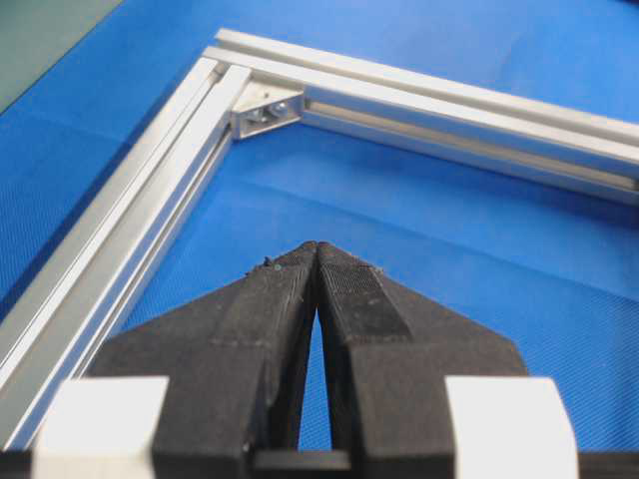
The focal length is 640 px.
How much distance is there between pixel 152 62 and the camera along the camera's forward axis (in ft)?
1.212

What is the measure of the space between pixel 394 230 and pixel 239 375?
0.759ft

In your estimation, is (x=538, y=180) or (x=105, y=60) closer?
(x=538, y=180)

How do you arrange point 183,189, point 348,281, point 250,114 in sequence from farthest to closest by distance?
1. point 250,114
2. point 183,189
3. point 348,281

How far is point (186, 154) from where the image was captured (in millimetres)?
283

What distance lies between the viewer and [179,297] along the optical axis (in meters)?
0.264

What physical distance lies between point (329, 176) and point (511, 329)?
4.48 inches

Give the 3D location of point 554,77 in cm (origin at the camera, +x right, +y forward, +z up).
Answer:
(14.8, 38.2, 9.5)

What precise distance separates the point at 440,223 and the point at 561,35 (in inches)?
7.77

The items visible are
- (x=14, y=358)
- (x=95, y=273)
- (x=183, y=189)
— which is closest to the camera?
(x=14, y=358)

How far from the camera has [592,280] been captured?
28.3cm

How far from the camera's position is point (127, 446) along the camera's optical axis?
61 mm

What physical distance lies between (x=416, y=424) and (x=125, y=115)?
0.306 m

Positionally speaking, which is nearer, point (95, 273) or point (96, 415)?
point (96, 415)

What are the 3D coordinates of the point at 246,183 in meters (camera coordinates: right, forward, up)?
(-0.030, 0.309, 0.026)

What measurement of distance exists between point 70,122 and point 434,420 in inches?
12.24

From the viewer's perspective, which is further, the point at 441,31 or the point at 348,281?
the point at 441,31

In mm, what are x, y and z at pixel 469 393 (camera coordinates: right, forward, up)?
(17, 67, -17)

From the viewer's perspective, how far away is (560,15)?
0.429m

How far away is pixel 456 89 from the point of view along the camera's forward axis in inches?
12.66

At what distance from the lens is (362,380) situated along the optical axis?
0.226ft

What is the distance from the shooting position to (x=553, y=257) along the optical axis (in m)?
0.290

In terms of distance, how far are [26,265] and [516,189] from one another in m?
0.232
